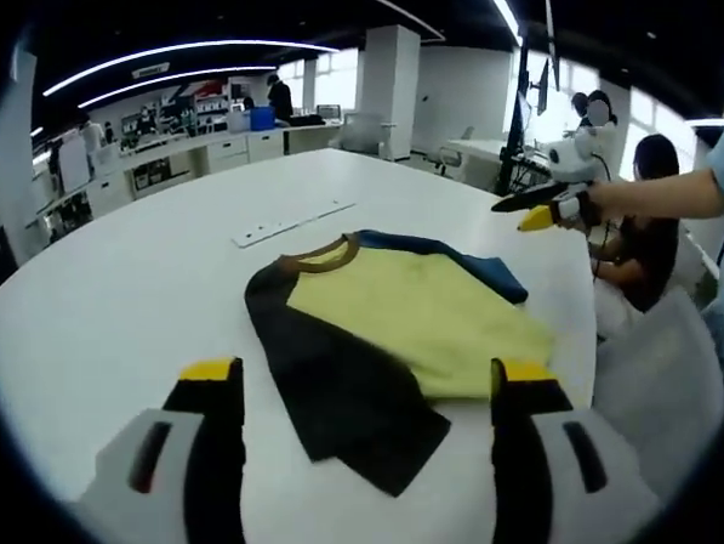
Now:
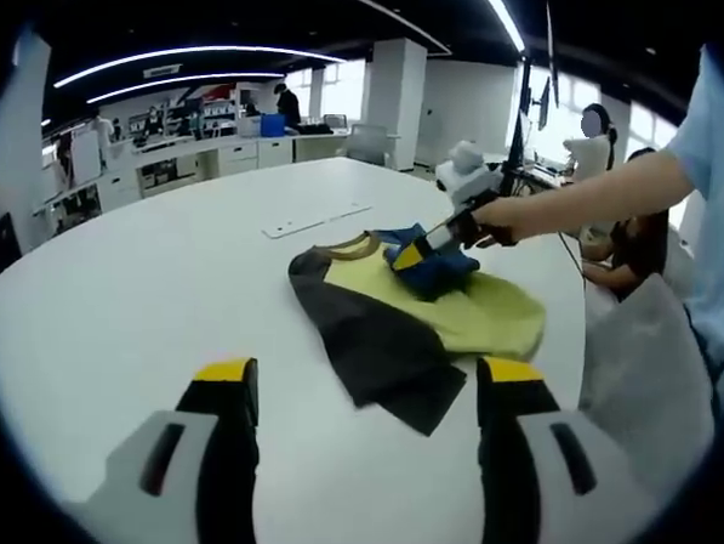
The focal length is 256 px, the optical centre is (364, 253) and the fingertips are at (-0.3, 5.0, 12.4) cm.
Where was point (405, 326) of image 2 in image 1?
[377, 364]
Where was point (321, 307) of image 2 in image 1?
[279, 340]
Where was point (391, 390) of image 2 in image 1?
[356, 443]
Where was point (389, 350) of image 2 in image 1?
[357, 394]
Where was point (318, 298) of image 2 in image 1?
[277, 327]
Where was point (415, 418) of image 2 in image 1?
[383, 477]
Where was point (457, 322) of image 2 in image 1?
[440, 357]
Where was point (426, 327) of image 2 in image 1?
[400, 366]
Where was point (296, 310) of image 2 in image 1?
[252, 340]
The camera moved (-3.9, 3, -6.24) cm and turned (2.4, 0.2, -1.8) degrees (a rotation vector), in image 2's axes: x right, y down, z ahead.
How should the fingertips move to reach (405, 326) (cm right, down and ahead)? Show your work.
Same point in image 1: (377, 364)
Lens distortion: too large to triangulate
Depth ≈ 27.5 cm
Right of the camera ≈ 4.6 cm
Down from the camera ≈ 8.1 cm
Offset = (right, down, depth) - fingertips = (4.6, 8.1, 27.5) - (-0.3, 5.0, 12.4) = (4.9, 3.1, 15.1) cm
Between the fingers? no
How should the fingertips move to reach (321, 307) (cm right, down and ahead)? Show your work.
Same point in image 1: (279, 340)
Lens distortion: too large to triangulate
Depth ≈ 29.6 cm
Right of the camera ≈ -5.0 cm
Down from the camera ≈ 6.5 cm
Offset = (right, down, depth) - fingertips = (-5.0, 6.5, 29.6) - (-0.3, 5.0, 12.4) = (-4.7, 1.5, 17.2) cm
Between the fingers? no
